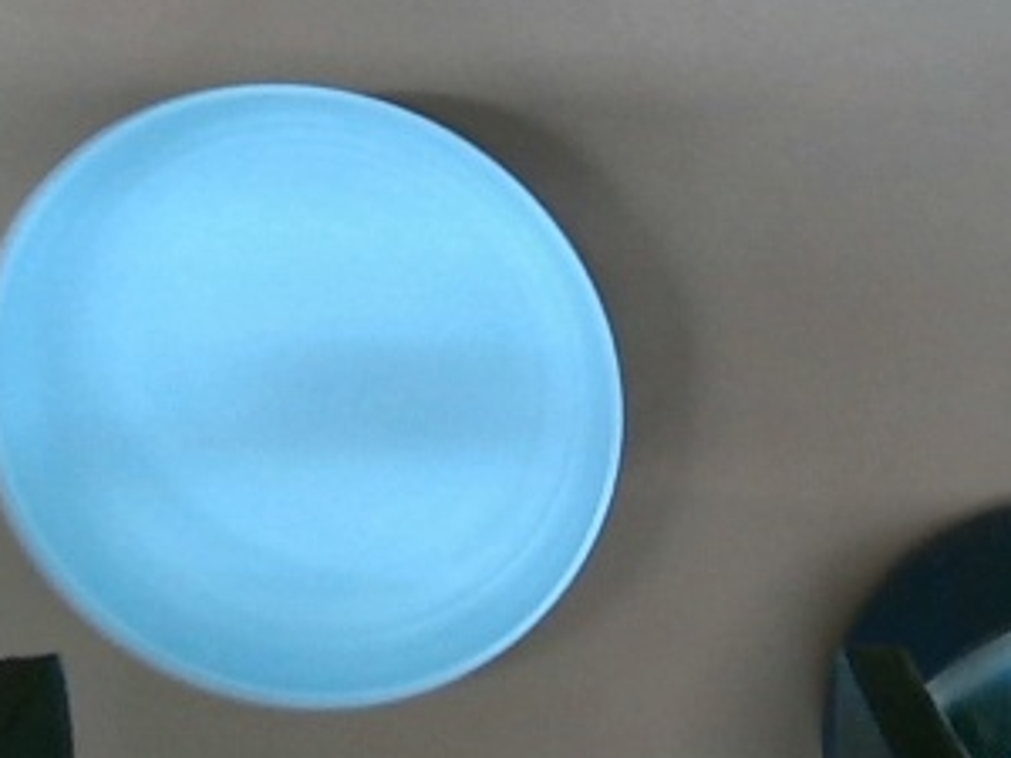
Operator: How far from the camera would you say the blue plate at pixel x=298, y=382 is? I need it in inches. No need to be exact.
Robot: 16 in.
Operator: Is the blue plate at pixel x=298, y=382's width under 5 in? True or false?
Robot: False.
